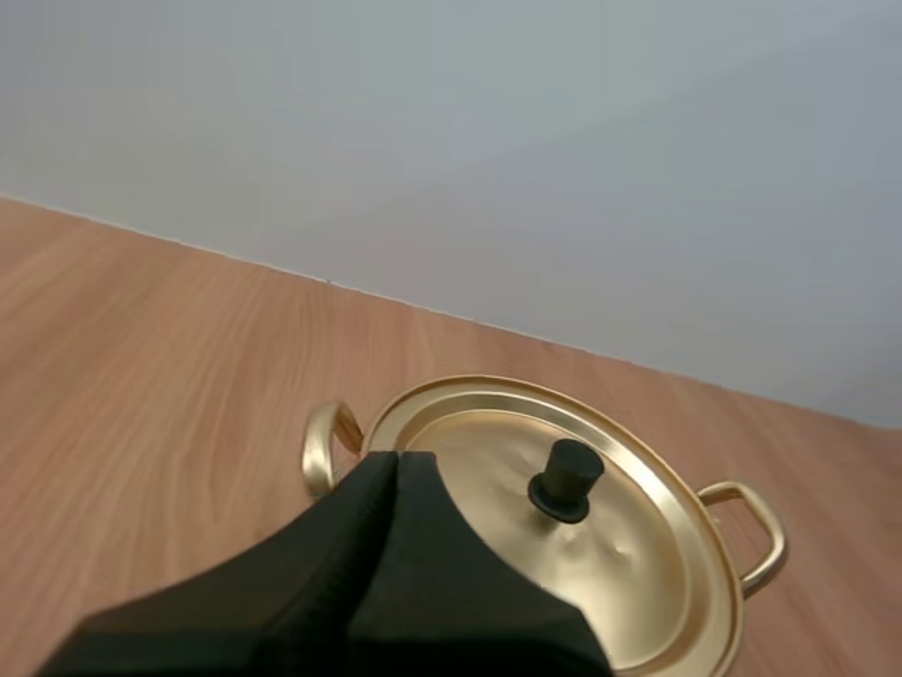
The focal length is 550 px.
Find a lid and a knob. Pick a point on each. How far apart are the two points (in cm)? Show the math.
Lid: at (643, 564), depth ≈ 22.6 cm
Knob: at (558, 490), depth ≈ 22.1 cm
Gap across the image ≈ 4.9 cm
Depth gap = 22.6 - 22.1 = 0.5 cm
Total distance = √(gap across the image² + depth gap²) = √(4.9² + 0.5²) = 4.9 cm
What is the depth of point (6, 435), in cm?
25.6
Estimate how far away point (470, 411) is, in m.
0.28
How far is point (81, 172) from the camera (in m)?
0.42
